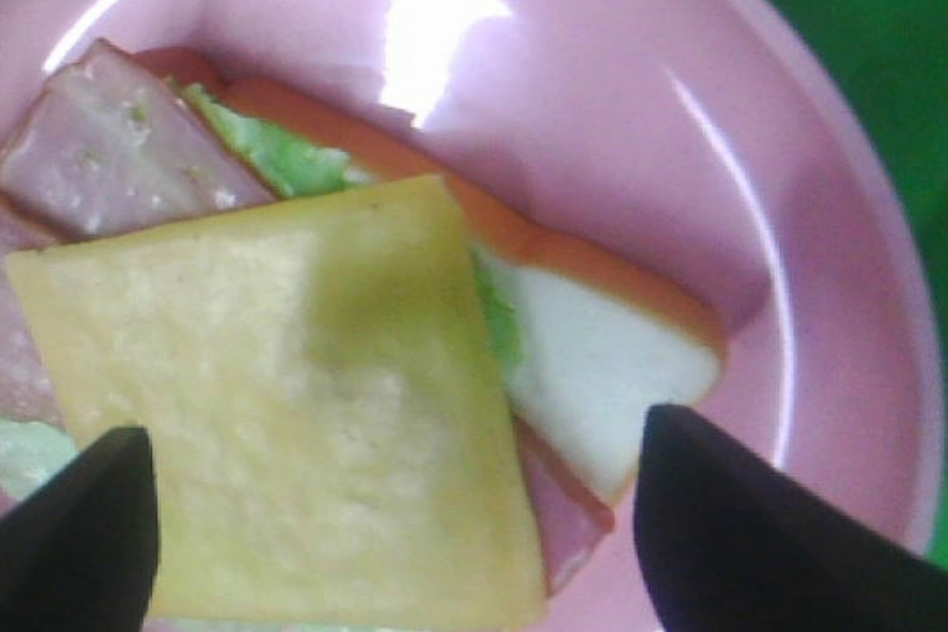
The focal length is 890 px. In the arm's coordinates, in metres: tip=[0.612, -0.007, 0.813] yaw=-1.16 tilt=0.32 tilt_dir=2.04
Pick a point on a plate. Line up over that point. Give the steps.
Plate: at (502, 8)
Going straight down, the gripper lands at: (440, 369)
Error right in the image: about 0.001 m
Error up in the image: about 0.054 m
Image right, in the arm's axes = (cos(yaw), sin(yaw)) = (cos(-1.16), sin(-1.16)) = (0.399, -0.917)
Image up, in the arm's axes = (-sin(yaw), cos(yaw)) = (0.917, 0.399)
Move = error right * image right + error up * image up = 0.001 * (0.399, -0.917) + 0.054 * (0.917, 0.399) = (0.050, 0.021) m
New position = tip + move = (0.612, -0.007) + (0.050, 0.021) = (0.662, 0.014) m
Distance to move = sqrt(0.050^2 + 0.021^2) = 0.054 m
Lined up already (within 0.02 m)? 0.054 >= 0.02, so no
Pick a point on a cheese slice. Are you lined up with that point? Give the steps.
Cheese slice: at (296, 344)
Going straight down, the gripper lands at: (440, 369)
Error right in the image: about -0.026 m
Error up in the image: about 0.000 m
Image right, in the arm's axes = (cos(yaw), sin(yaw)) = (cos(-1.16), sin(-1.16)) = (0.399, -0.917)
Image up, in the arm's axes = (-sin(yaw), cos(yaw)) = (0.917, 0.399)
Move = error right * image right + error up * image up = -0.026 * (0.399, -0.917) + 0.000 * (0.917, 0.399) = (-0.010, 0.024) m
New position = tip + move = (0.612, -0.007) + (-0.010, 0.024) = (0.602, 0.017) m
Distance to move = sqrt((-0.010)^2 + 0.024^2) = 0.026 m
Lined up (within 0.02 m)? 0.026 >= 0.02, so no
